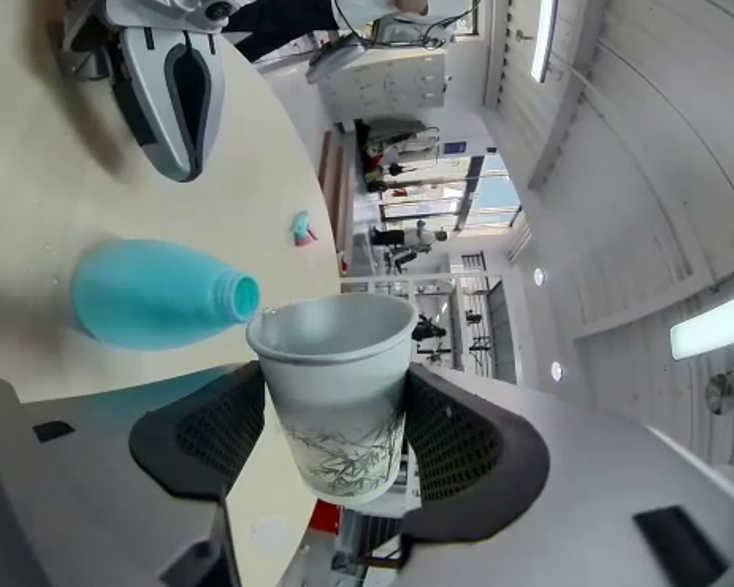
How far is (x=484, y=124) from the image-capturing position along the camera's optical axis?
3421 millimetres

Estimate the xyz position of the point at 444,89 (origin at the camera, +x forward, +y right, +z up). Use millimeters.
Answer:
(2896, 1346, 3090)

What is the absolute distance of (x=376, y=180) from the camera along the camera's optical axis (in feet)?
15.333

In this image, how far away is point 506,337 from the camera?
2.129m

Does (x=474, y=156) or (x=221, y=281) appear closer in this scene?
(x=221, y=281)

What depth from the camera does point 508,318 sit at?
2.077 meters

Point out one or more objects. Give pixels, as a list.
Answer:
- cup (336, 392)

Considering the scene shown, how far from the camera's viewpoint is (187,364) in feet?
0.663

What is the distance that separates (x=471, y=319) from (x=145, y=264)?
2.447 m

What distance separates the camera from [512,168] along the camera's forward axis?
2994 millimetres

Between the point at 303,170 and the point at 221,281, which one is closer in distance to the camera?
the point at 221,281

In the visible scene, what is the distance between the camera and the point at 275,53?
1504mm

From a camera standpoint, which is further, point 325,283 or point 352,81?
point 352,81

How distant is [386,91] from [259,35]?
9.820ft

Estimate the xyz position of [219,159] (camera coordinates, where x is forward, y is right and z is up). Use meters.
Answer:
(0.228, -0.179, 0.161)

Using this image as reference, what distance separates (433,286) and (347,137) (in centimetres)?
333.2

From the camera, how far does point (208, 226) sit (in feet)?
0.735

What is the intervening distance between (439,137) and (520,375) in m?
4.299
